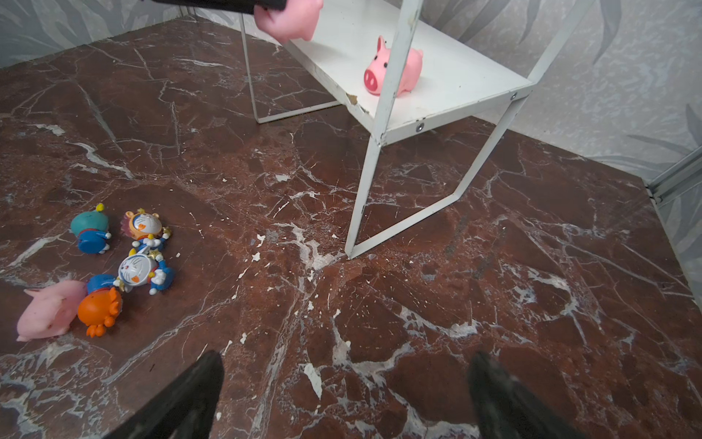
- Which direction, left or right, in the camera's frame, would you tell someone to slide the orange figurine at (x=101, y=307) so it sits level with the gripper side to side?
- Right.
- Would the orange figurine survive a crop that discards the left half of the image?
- No.
